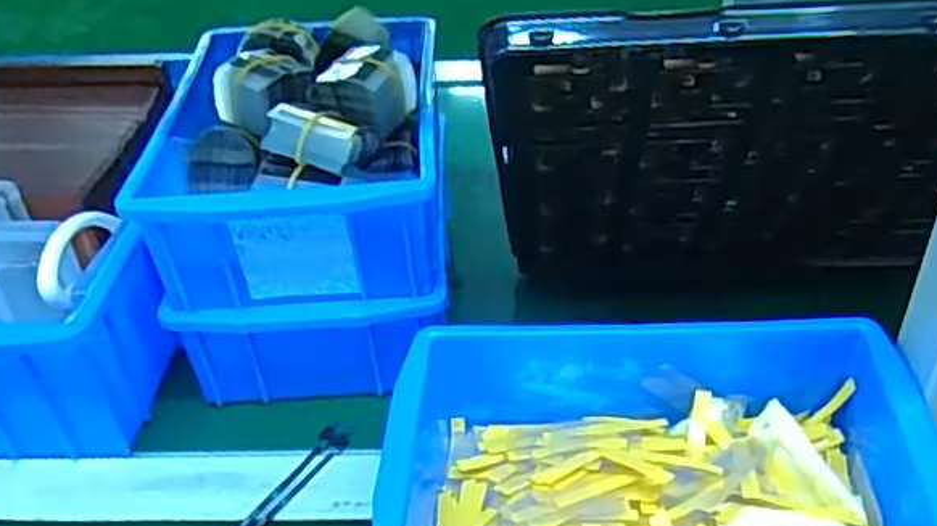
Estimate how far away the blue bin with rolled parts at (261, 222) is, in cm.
46.0
